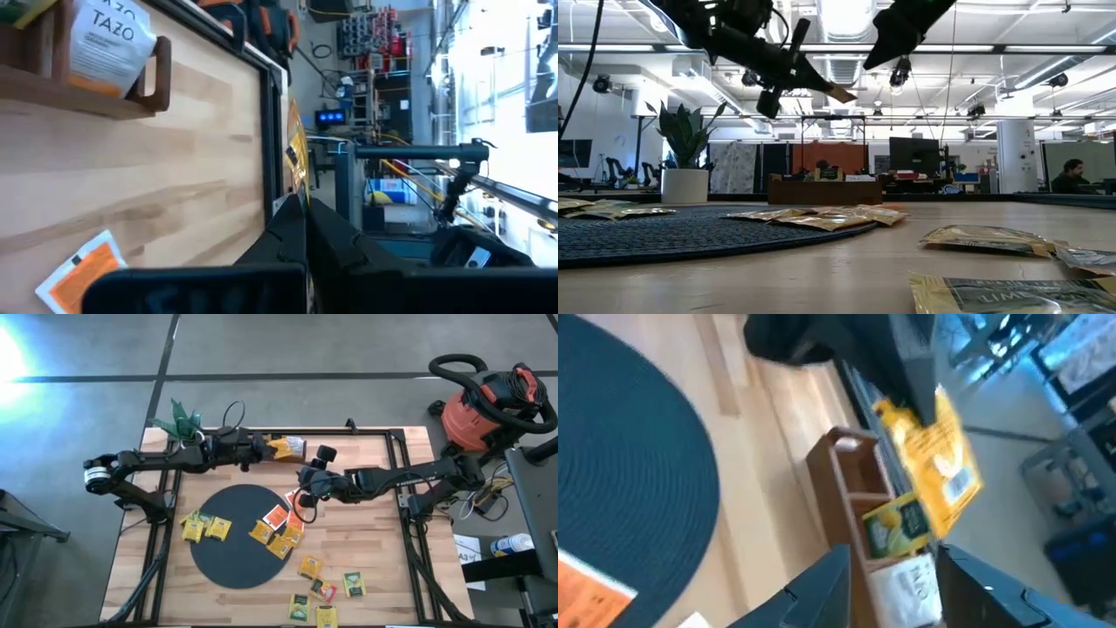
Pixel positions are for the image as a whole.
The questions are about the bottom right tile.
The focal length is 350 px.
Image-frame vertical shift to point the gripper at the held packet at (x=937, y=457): up
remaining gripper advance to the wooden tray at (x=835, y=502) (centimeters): 26.1
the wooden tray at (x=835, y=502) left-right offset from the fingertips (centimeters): 4.6 to the left
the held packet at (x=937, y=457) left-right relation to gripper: right
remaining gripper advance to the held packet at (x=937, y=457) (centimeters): 8.3
